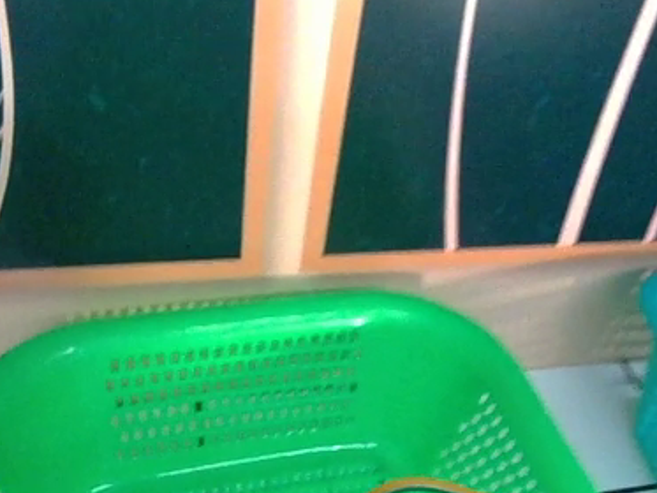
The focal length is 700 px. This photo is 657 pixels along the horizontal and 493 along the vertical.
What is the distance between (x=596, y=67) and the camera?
1.077 feet

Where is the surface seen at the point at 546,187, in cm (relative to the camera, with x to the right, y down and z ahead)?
(11.5, -3.0, 37.1)

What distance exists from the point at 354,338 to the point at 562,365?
18.8 centimetres

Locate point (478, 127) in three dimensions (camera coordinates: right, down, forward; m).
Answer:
(0.071, -0.056, 0.336)

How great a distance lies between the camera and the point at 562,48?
0.317 m

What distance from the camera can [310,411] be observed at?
387 mm

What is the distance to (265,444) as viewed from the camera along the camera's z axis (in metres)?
0.385

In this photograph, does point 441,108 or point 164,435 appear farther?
point 164,435

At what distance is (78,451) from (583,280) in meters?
0.305

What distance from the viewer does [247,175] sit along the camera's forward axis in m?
0.326

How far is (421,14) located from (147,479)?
10.61 inches

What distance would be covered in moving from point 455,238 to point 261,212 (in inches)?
4.30

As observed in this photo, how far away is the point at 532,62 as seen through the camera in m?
0.319

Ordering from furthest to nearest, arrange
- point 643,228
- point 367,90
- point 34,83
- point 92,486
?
point 643,228
point 92,486
point 367,90
point 34,83

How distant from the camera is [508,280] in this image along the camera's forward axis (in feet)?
1.347

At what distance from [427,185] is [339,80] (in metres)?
0.077

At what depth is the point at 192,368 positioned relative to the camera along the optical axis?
34.7 centimetres

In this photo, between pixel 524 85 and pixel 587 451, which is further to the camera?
pixel 587 451

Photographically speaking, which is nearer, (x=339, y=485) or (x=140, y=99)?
(x=140, y=99)

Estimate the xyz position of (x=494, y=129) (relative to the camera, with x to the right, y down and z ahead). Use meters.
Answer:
(0.079, -0.055, 0.339)

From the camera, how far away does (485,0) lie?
295mm

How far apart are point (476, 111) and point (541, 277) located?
0.430 ft

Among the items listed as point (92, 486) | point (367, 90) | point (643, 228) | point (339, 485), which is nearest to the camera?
point (367, 90)
